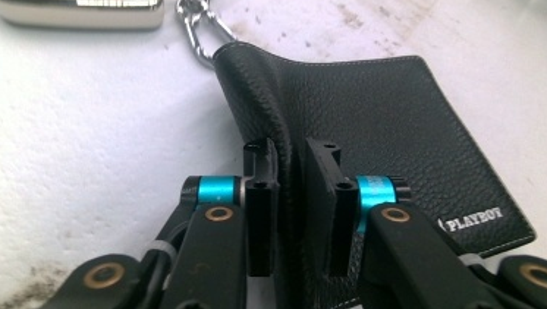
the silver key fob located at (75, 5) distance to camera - 12.9 centimeters
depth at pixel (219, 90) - 14.4 centimeters
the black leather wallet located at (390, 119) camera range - 13.4 centimeters
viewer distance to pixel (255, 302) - 9.9 centimeters
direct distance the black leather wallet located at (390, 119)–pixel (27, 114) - 14.1 centimeters
